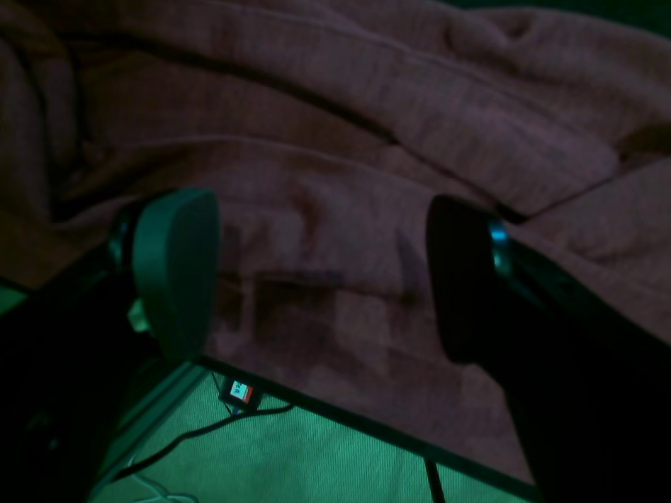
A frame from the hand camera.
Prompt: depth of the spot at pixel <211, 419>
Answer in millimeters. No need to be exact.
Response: 998 millimetres

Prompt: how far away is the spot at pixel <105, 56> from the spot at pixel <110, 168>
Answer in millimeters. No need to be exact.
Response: 51 millimetres

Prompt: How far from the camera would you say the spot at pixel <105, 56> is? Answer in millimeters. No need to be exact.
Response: 173 millimetres

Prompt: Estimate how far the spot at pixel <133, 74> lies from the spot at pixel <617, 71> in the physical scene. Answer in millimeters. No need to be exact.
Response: 205 millimetres

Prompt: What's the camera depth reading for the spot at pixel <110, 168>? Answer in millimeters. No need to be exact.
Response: 178 millimetres

